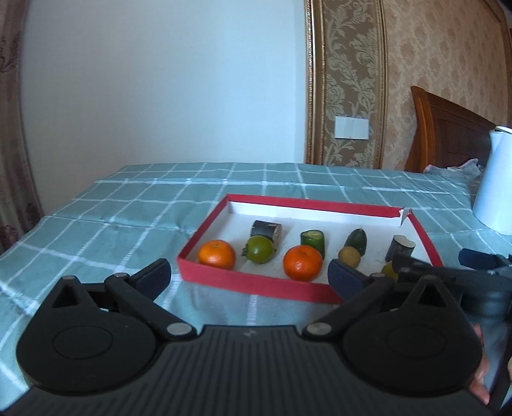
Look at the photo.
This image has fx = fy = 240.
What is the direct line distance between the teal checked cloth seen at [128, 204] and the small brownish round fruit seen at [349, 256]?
41.0 centimetres
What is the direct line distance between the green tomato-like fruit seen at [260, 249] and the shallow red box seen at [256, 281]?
5.3 centimetres
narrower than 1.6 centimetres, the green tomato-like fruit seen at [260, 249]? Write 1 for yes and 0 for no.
0
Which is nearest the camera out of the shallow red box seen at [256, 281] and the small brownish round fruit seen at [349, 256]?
The shallow red box
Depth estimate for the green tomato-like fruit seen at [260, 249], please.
27.3 centimetres
